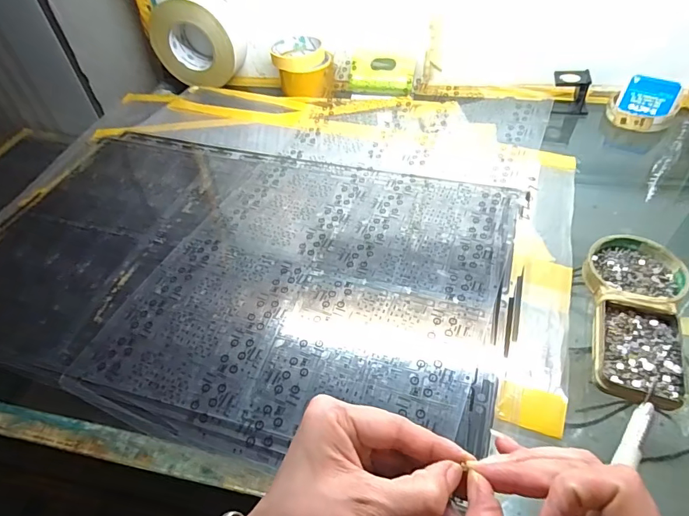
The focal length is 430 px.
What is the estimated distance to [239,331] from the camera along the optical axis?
1.289 feet

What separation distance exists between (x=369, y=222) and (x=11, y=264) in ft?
1.31

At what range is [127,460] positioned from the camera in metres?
0.34

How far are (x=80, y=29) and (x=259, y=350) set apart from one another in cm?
85.8

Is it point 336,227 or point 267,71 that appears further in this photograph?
point 267,71

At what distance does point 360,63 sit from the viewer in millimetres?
668

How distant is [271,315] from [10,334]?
25.3 centimetres

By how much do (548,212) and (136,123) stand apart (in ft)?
2.00

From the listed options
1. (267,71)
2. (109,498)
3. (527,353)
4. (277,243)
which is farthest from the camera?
(267,71)

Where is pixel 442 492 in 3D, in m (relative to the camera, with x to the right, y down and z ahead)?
(0.045, 0.109, 0.197)

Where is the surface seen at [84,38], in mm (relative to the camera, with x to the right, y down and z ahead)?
(-528, -448, 876)

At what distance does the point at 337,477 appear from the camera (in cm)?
20.8

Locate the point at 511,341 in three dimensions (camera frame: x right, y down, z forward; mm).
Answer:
(143, 72, 366)

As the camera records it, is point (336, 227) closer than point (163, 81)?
Yes

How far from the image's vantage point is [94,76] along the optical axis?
93.3 centimetres

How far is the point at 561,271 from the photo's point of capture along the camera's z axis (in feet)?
1.37

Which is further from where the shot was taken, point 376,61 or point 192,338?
point 376,61

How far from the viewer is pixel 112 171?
0.58 metres

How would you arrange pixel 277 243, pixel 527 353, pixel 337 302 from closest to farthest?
pixel 527 353
pixel 337 302
pixel 277 243

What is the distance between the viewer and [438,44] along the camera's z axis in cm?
68.3

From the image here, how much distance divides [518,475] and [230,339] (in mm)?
264

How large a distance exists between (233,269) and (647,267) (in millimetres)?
411

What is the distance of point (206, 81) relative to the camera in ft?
2.44
